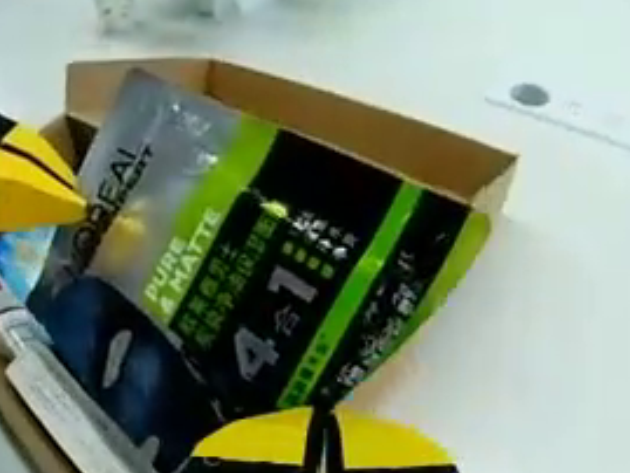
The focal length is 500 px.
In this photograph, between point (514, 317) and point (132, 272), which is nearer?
point (132, 272)

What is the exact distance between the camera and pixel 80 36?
0.706 m

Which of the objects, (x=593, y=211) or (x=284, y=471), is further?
(x=593, y=211)

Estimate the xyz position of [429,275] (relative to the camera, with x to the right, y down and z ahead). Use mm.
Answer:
(28, 10, 118)

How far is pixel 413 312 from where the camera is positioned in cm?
12.0

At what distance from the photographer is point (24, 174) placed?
16.3cm

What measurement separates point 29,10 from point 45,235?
0.909 metres

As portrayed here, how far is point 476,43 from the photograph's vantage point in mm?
522

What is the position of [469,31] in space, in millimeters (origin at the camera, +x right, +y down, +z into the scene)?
(190, -246, 545)

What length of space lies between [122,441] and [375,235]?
14.4 centimetres

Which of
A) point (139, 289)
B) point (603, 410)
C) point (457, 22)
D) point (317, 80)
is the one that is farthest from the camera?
point (457, 22)

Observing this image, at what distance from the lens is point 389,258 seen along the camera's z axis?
0.126 meters

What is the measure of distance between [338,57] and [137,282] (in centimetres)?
43.0

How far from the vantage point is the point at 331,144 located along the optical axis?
38.4 centimetres

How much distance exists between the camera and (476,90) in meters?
0.451

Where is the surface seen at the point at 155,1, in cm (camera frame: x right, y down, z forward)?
(-28.4, -40.9, 76.9)

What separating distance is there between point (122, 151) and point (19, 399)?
0.464 feet

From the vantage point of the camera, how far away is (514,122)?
409 mm

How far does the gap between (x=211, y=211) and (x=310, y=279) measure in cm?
4.2

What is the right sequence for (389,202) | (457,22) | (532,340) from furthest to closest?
(457,22), (532,340), (389,202)

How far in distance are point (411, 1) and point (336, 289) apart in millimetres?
618

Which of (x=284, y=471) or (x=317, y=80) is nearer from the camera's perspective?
(x=284, y=471)

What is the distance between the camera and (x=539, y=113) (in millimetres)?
416
